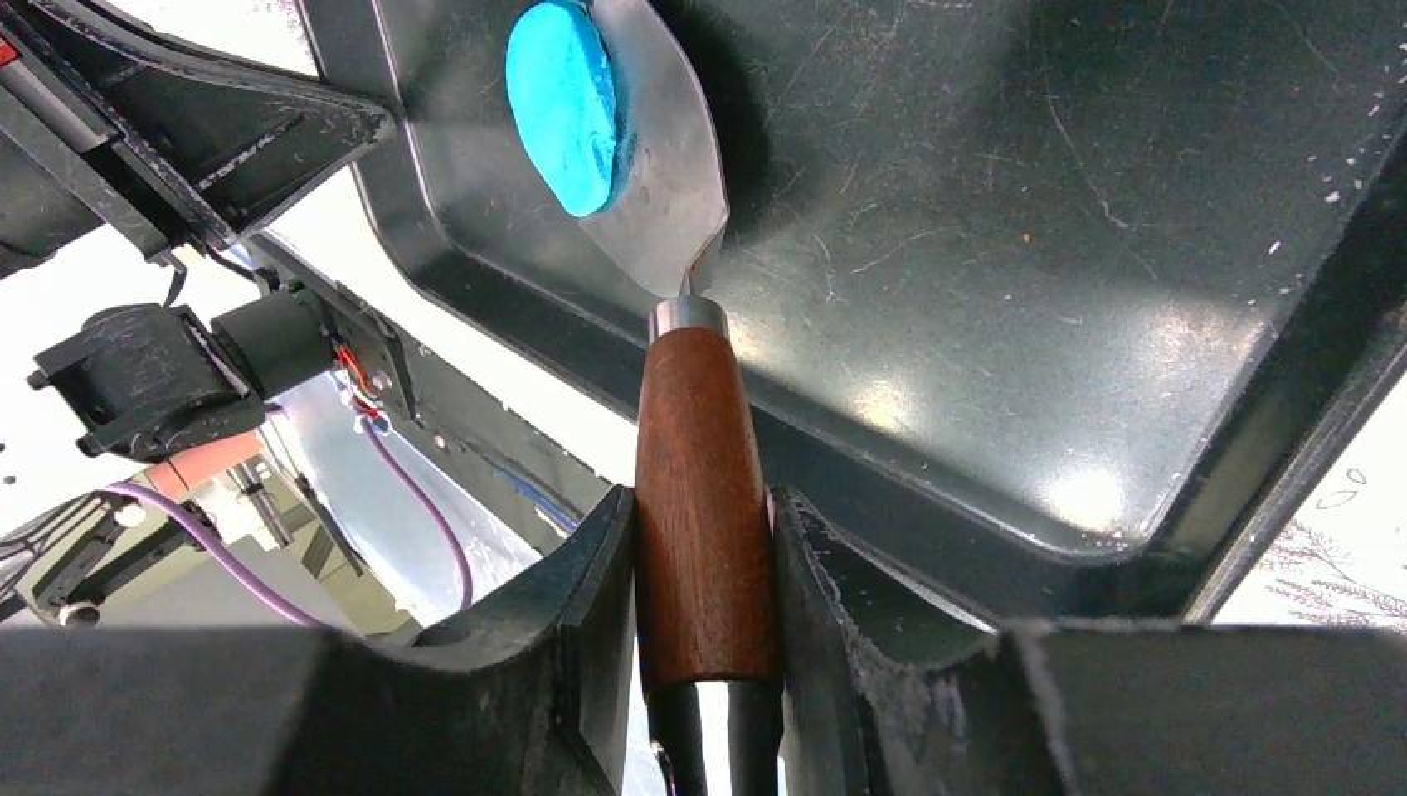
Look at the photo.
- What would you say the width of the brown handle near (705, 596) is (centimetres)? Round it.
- Close to 2 centimetres.
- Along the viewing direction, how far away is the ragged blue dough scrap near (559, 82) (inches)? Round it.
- The depth is 8 inches.
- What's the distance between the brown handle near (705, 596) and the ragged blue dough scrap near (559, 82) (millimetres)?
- I'd say 171 millimetres.
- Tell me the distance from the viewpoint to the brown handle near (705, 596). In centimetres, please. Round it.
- Roughly 11 centimetres from the viewpoint.
